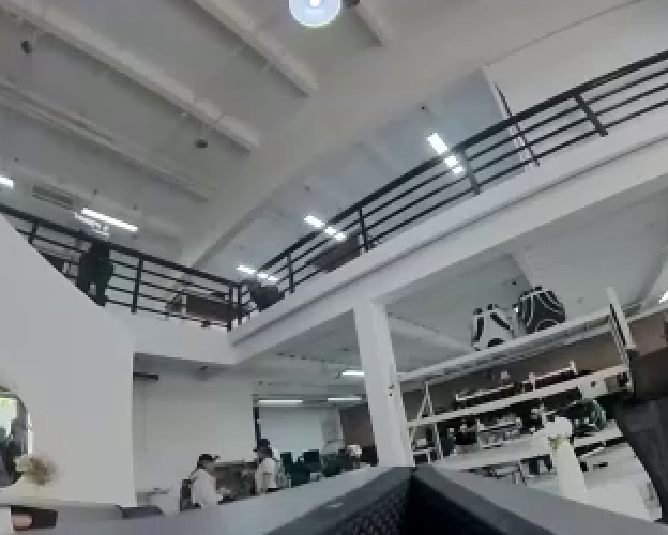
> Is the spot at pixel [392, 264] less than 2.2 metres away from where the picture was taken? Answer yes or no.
no
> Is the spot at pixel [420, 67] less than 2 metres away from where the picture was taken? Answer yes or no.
no
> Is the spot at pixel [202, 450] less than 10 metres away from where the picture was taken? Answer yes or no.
yes
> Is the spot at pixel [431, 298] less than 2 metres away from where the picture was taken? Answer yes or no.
no
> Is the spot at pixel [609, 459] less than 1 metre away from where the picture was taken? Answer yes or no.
no
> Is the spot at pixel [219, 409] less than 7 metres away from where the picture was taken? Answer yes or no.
yes
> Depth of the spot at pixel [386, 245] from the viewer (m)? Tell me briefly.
Maybe 3.02 metres.
